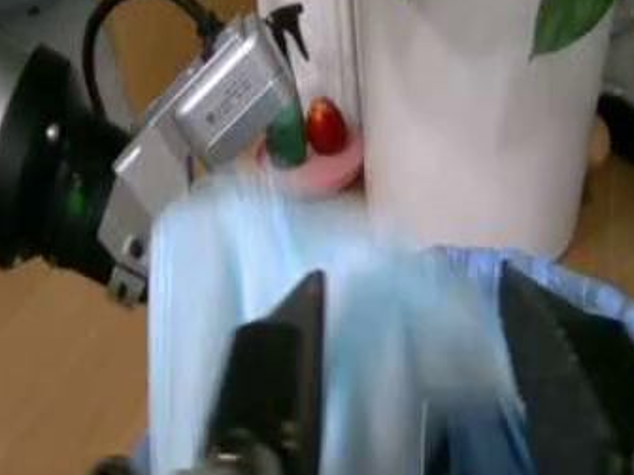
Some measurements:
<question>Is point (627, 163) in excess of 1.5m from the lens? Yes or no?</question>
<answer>No</answer>
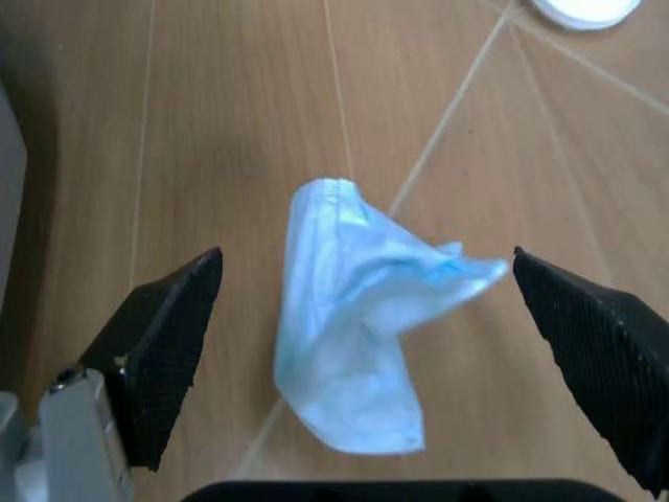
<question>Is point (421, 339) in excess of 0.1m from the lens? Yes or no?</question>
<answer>Yes</answer>
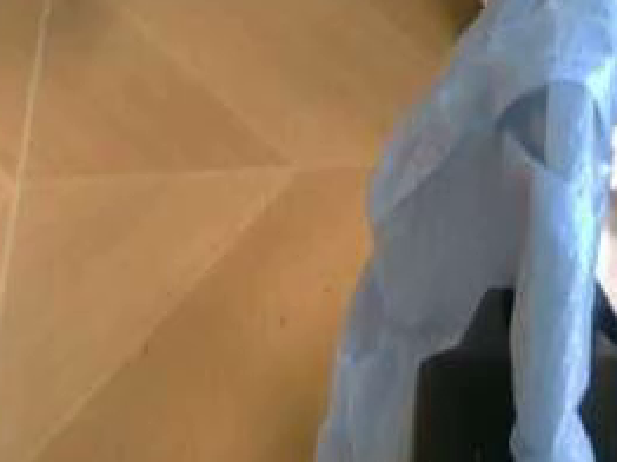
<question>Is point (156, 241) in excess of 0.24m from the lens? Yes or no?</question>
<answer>Yes</answer>
